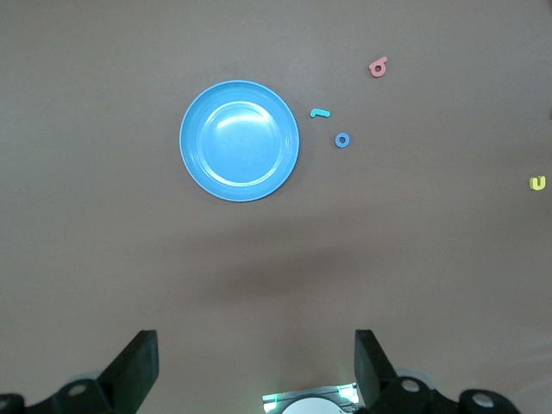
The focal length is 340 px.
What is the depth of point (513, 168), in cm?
59.7
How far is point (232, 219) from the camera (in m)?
0.60
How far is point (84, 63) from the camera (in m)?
0.54
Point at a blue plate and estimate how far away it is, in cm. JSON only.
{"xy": [238, 129], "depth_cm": 56.6}
